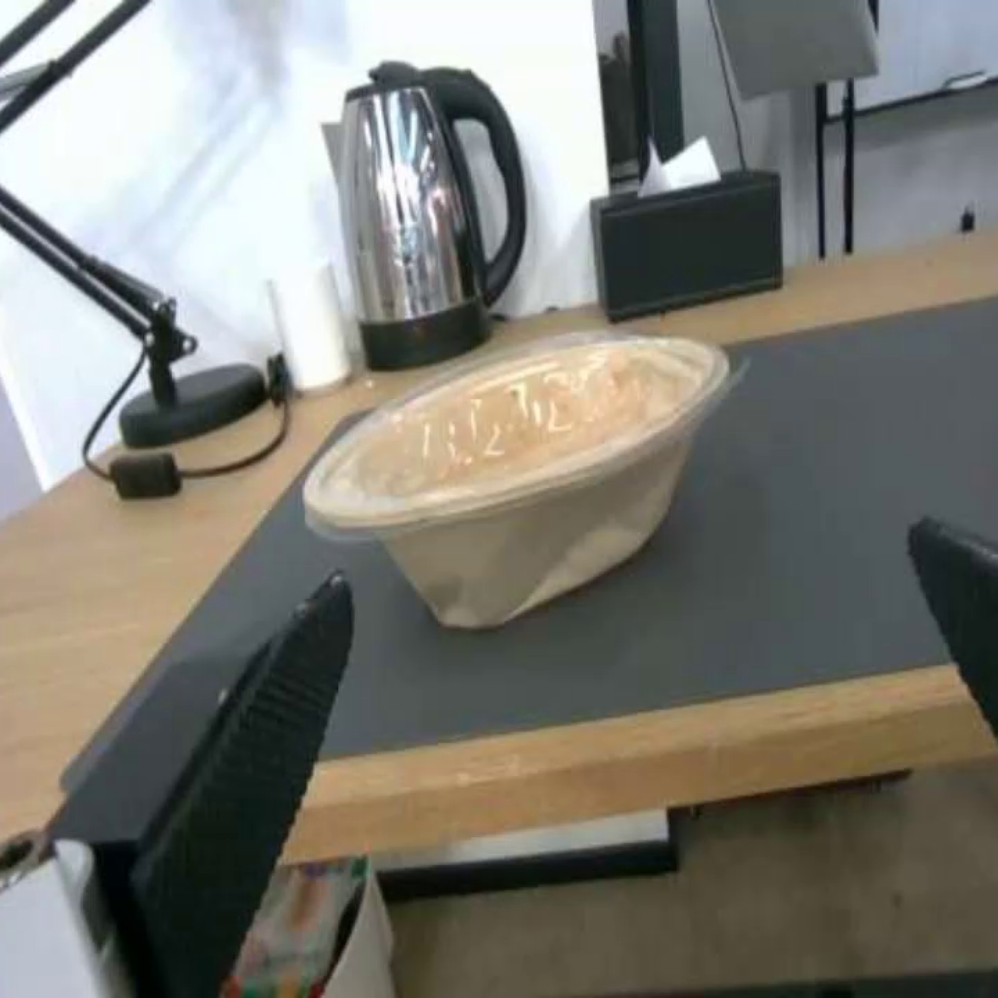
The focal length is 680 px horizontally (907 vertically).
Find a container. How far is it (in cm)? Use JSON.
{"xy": [550, 496], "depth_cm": 26.2}
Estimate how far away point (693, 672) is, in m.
0.265
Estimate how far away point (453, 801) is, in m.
0.248
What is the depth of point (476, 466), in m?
0.367
